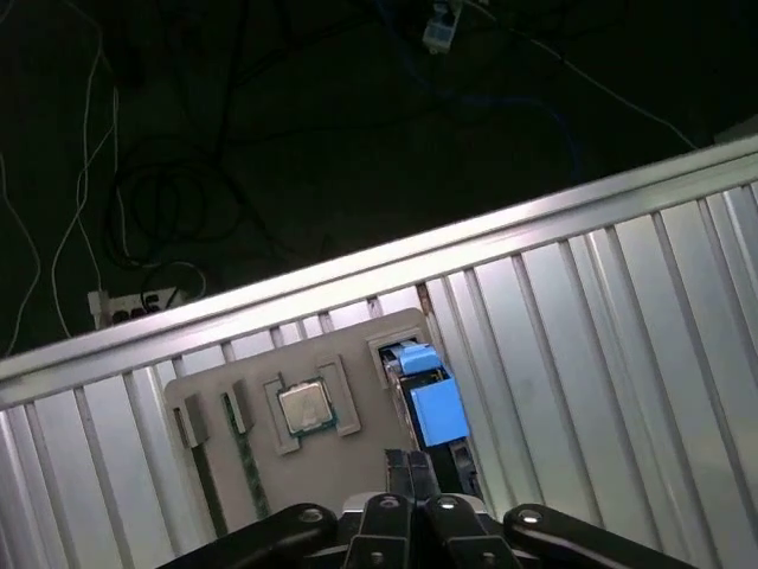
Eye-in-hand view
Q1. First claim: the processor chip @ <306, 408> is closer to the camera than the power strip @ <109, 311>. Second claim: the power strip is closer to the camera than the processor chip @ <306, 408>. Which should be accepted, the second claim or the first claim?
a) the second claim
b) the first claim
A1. b) the first claim

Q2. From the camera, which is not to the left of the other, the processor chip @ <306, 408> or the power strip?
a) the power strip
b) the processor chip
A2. b) the processor chip

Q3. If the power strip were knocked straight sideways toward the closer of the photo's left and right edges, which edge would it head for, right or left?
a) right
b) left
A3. b) left

